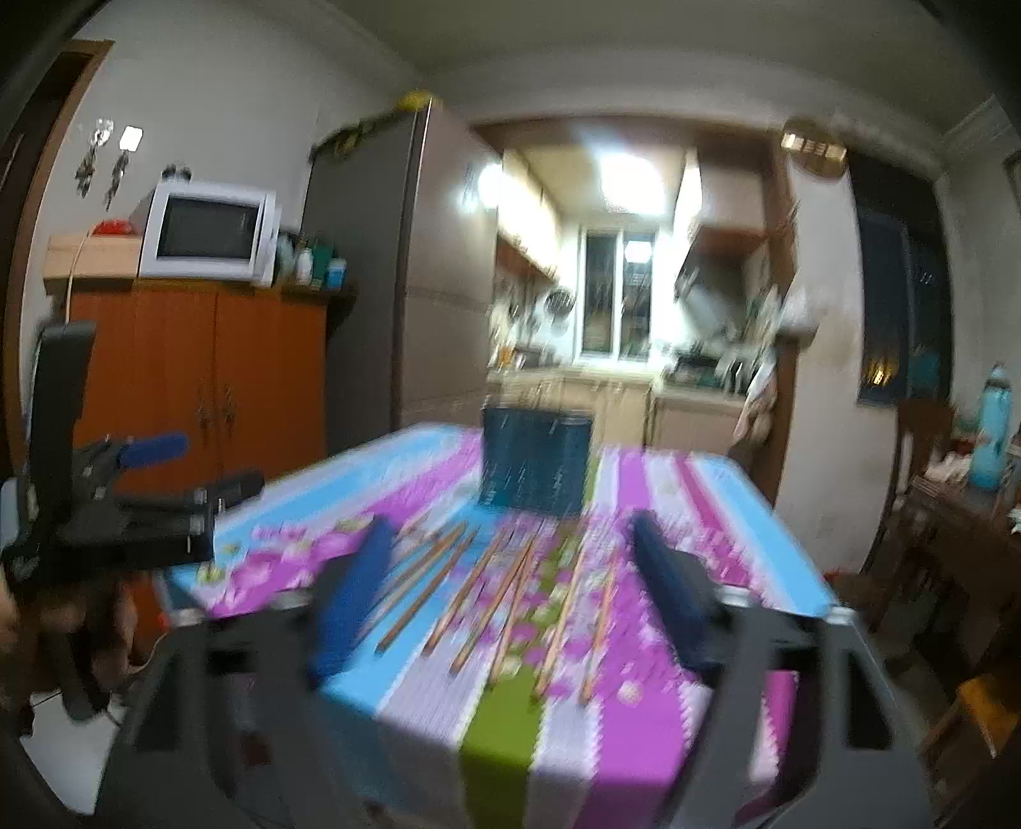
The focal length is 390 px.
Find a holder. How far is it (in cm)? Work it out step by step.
Location: (535, 461)
Opposite edges: (482, 456), (588, 466)
Span in the image = √((588 - 482)² + (466 - 456)²) = 106 px
Physical span ≈ 14.1 cm
Depth = focal length × physical span / span in the image = 390 × 14.1 / 106 = 51.9 cm
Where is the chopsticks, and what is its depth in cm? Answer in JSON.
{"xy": [501, 592], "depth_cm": 34.1}
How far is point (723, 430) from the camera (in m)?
1.686
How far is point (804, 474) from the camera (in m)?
1.333
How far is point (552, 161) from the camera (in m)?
2.319
